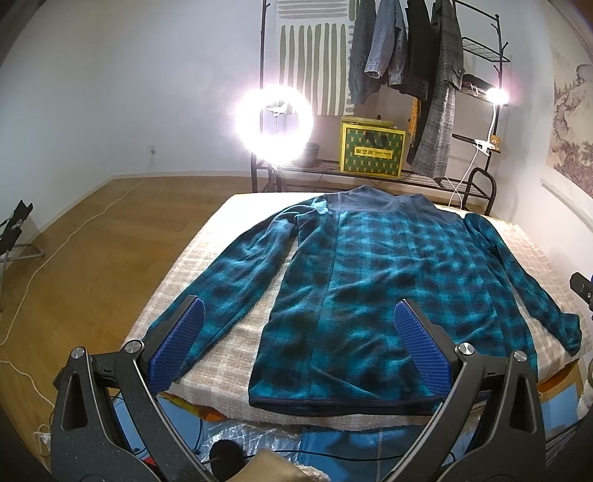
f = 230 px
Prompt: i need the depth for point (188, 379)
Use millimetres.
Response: Approx. 260 mm

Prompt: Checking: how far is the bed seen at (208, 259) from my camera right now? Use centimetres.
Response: Approx. 51.5 cm

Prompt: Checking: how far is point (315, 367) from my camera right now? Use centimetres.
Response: Approx. 27.0 cm

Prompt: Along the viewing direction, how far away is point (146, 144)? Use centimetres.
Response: Approx. 168.3 cm

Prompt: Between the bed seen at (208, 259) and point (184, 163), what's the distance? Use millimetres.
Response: Approx. 1638 mm

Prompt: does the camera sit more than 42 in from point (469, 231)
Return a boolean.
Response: False

